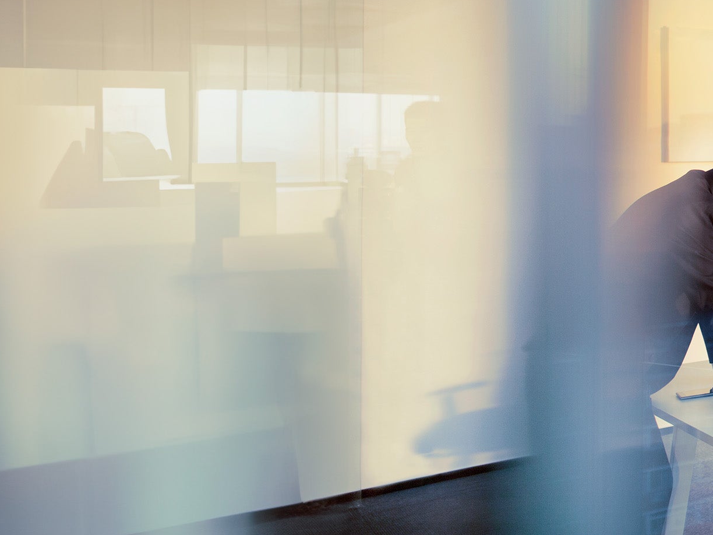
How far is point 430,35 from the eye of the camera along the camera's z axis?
2.07 meters

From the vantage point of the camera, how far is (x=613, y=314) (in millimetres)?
2054

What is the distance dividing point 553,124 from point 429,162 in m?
0.35

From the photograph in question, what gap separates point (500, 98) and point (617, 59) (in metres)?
0.32

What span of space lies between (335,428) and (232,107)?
2.72 ft

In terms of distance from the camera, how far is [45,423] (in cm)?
179

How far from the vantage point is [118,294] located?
182 centimetres

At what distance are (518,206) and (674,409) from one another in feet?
2.22

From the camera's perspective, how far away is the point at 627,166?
199cm

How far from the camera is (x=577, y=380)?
2.11 m

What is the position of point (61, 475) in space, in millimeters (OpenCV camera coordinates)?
(-627, 449, 1813)

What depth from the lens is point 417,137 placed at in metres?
2.10

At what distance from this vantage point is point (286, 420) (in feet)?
6.43

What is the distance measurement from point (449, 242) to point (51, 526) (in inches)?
45.1

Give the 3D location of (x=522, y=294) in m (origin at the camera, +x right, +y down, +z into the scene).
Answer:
(0.46, 0.07, 2.14)

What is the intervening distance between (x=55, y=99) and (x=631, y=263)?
1404 mm

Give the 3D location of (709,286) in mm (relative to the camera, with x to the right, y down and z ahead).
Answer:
(879, 47, 1868)

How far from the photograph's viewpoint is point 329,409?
2025 millimetres
